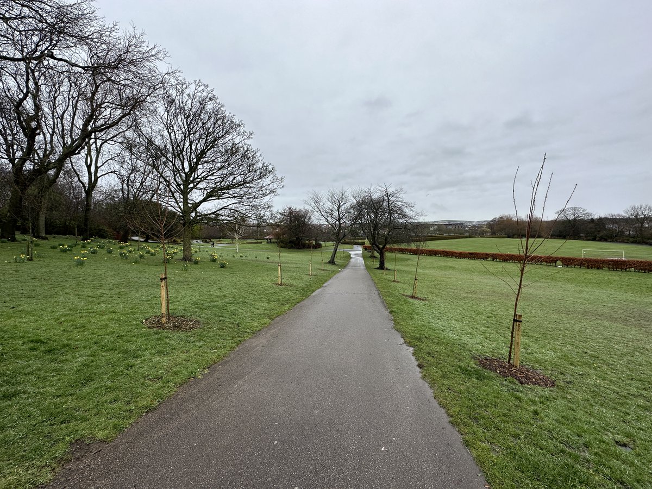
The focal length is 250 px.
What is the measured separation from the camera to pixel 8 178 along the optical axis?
43.7 ft

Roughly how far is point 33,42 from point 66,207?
31509 mm

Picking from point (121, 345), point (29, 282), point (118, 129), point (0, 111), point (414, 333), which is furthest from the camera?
point (118, 129)

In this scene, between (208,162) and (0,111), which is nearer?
(0,111)

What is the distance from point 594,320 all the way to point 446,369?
9.49 metres

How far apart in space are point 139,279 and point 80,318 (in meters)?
4.89

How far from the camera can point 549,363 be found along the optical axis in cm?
529

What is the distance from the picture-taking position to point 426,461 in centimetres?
243

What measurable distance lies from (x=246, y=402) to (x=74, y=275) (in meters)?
10.1

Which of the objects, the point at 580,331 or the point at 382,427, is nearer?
the point at 382,427

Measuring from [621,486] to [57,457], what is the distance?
508cm

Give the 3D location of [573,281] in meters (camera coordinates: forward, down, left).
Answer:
(20.91, 3.10, -20.58)

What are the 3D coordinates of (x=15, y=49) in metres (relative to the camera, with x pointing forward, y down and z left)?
(5.96, -4.62, 7.36)

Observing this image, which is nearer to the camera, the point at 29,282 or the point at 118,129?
the point at 29,282

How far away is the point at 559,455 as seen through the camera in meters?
2.61

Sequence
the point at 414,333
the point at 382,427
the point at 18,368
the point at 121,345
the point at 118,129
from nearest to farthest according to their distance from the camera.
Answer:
1. the point at 382,427
2. the point at 18,368
3. the point at 121,345
4. the point at 414,333
5. the point at 118,129

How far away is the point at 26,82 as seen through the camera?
1119 cm

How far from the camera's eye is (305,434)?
276cm

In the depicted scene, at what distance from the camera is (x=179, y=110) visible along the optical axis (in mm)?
15945

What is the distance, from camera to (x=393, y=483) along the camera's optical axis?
2.19 metres

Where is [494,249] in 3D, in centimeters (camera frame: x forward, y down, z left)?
(4369, 80, -2922)

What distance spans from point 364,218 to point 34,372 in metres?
25.7

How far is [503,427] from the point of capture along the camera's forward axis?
2.97 m
